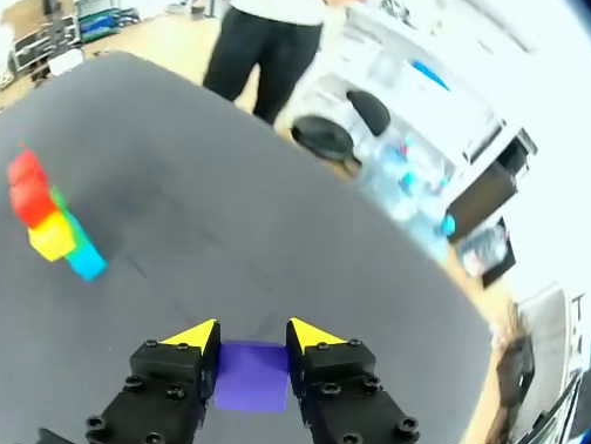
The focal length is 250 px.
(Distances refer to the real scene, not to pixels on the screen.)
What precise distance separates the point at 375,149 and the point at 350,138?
0.16m

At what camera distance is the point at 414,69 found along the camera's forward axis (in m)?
0.93

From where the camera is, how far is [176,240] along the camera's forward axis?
24.8 centimetres

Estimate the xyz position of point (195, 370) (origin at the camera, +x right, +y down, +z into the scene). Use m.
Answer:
(-0.030, 0.047, 0.063)

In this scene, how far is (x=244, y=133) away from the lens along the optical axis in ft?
1.21

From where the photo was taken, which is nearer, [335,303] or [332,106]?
[335,303]

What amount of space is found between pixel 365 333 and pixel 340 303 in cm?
4.8

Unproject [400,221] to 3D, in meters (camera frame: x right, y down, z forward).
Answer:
(0.457, -0.006, 1.010)

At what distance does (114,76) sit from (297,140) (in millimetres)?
815

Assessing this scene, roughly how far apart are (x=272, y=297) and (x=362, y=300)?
0.374ft

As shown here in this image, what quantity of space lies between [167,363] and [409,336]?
0.31m

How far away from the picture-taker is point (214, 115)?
0.37m

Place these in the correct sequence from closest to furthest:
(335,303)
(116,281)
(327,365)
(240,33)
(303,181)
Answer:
(327,365) < (116,281) < (335,303) < (303,181) < (240,33)

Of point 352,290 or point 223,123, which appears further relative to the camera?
point 223,123

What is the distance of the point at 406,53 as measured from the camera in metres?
1.17

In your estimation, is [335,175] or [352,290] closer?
[352,290]

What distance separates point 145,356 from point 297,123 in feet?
3.77

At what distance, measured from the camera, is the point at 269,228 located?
294 mm

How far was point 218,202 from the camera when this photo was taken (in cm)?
28.9

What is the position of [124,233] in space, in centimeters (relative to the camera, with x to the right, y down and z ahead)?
(-18.9, 1.1, 22.9)

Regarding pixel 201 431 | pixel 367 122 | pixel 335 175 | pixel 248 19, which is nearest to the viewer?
pixel 201 431

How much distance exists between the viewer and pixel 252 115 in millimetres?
400

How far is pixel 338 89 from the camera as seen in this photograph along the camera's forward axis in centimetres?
132.1
